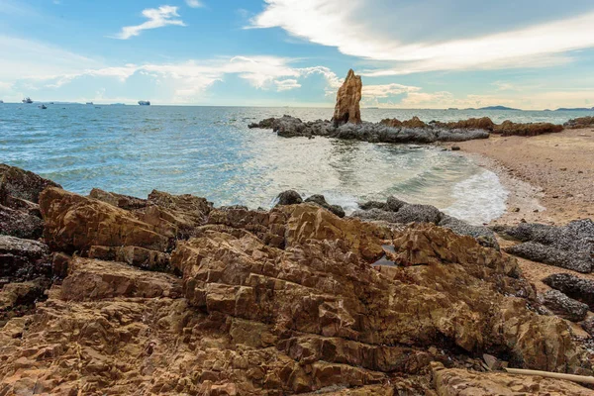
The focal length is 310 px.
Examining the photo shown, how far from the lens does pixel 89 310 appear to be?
14.5 feet

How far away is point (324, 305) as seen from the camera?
4531 mm

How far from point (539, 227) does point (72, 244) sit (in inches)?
569

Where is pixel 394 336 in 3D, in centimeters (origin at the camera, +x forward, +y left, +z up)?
(459, -142, -202)

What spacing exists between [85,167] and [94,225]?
22796 mm

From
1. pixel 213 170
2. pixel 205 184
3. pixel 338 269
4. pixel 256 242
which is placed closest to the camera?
pixel 338 269

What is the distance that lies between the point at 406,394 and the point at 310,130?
2364 inches

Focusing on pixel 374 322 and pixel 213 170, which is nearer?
pixel 374 322

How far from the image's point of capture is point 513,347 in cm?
466

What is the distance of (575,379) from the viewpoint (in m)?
4.01

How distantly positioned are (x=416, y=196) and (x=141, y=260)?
17260 mm

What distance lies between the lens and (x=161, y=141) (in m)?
44.7

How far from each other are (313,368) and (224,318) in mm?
1431

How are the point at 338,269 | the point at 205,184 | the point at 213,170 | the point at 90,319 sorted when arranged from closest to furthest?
the point at 90,319, the point at 338,269, the point at 205,184, the point at 213,170

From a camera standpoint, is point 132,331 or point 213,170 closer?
point 132,331

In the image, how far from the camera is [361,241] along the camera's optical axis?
24.7 feet

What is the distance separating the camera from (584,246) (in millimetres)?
10039

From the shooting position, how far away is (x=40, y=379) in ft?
10.9

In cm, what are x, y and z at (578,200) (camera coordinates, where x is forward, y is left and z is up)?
(1641, -1469, -13)

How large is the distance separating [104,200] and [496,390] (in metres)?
9.32

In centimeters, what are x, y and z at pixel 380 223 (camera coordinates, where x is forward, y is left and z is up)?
(1233, -328, -99)

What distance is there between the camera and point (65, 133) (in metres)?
48.2

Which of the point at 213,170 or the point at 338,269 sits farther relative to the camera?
the point at 213,170
